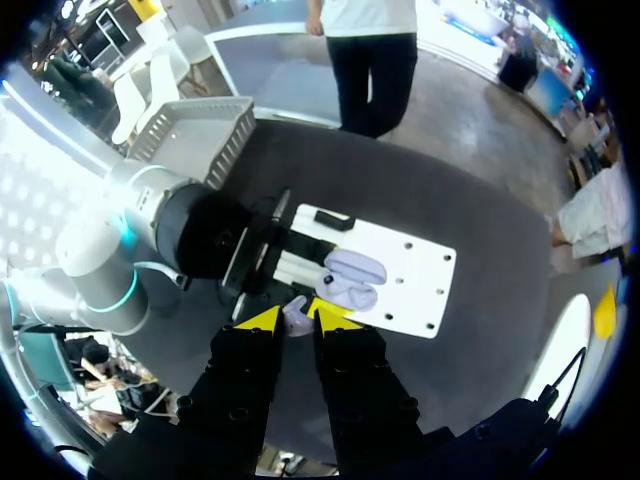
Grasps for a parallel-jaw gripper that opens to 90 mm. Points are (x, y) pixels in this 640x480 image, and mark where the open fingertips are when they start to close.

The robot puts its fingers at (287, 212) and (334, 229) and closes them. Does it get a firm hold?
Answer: No

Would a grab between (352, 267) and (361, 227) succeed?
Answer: No

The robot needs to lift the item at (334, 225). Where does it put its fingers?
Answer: [[330, 236], [337, 213]]

